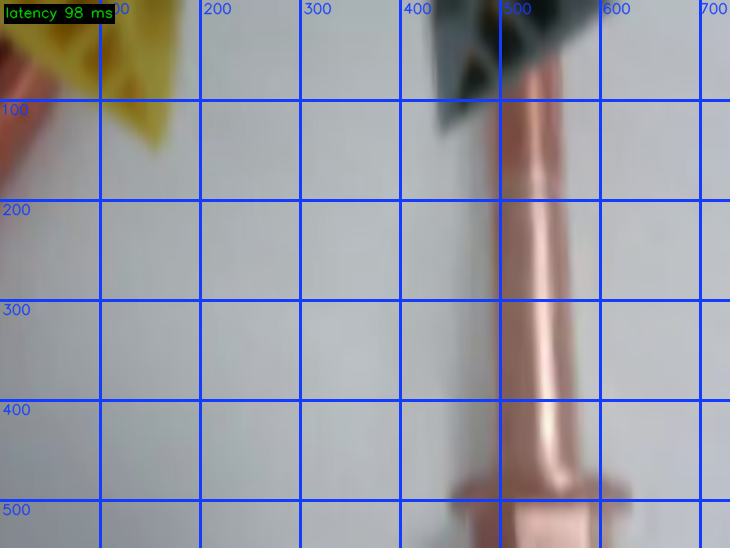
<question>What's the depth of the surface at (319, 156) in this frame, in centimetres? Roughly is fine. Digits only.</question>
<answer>21</answer>
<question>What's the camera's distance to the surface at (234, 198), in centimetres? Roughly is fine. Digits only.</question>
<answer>21</answer>
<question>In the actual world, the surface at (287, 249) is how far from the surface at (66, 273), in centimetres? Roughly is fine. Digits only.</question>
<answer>6</answer>
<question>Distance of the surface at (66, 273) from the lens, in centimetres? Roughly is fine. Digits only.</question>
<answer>21</answer>
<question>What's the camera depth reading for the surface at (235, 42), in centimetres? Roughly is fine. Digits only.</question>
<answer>21</answer>
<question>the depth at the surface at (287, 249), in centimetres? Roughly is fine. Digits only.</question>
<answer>21</answer>
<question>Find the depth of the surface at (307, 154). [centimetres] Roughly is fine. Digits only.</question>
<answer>21</answer>
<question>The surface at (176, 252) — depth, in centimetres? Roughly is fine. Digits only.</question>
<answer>21</answer>
